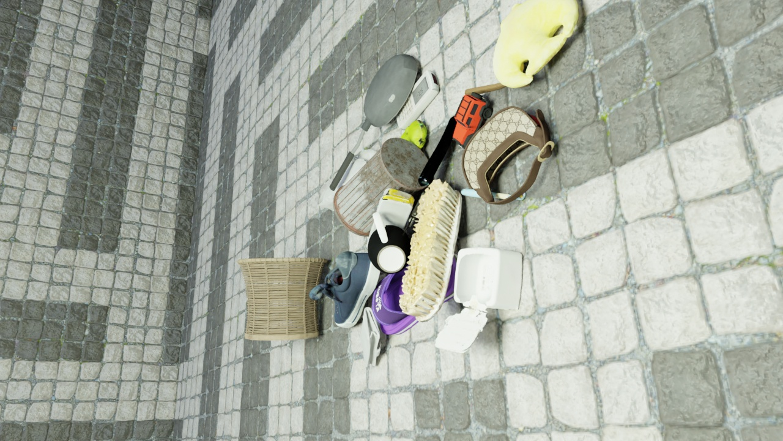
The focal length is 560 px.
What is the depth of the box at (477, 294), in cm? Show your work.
Edge pixels: (491, 248), (464, 352)
Real size across the line of sight ≈ 17.4 cm
Apparent size = √((491 - 464)² + (352 - 248)²) = 107 px
Depth = focal length × real size / apparent size = 560 × 17.4 / 107 = 91.1 cm
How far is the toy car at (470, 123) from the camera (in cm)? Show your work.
Edge pixels: (487, 99), (453, 138)
Real size across the line of sight ≈ 9.5 cm
Apparent size = √((487 - 453)² + (138 - 99)²) = 52 px
Depth = focal length × real size / apparent size = 560 × 9.5 / 52 = 102.3 cm
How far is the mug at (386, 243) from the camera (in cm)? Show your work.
Edge pixels: (378, 213), (378, 269)
Real size across the line of sight ≈ 10.5 cm
Apparent size = 269 - 213 = 56 px
Depth = focal length × real size / apparent size = 560 × 10.5 / 56 = 105.0 cm
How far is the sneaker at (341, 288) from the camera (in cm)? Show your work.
Edge pixels: (377, 269), (335, 324)
Real size across the line of sight ≈ 15.0 cm
Apparent size = √((377 - 335)² + (324 - 269)²) = 69 px
Depth = focal length × real size / apparent size = 560 × 15.0 / 69 = 121.7 cm
